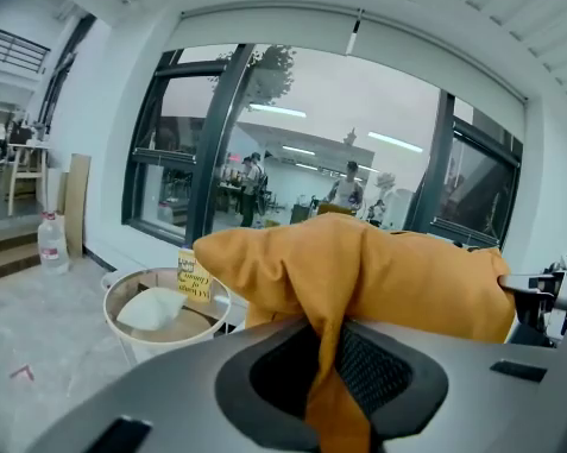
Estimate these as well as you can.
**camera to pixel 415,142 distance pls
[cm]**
100.8 cm, roughly.

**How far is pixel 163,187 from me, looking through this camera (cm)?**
Around 158.1 cm.

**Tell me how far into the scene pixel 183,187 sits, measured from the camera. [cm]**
Approximately 150.1 cm.

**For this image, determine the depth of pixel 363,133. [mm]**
Depth: 1102 mm.

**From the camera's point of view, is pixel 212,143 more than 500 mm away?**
Yes

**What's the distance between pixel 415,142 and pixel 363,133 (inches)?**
It comes to 15.8 in.

